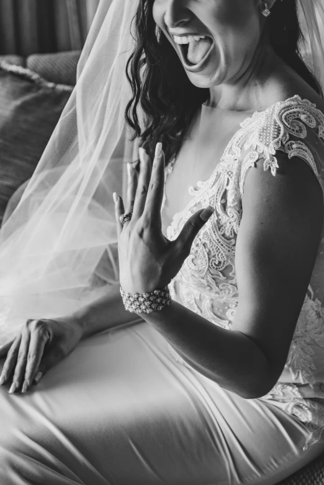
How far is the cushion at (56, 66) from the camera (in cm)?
174.0
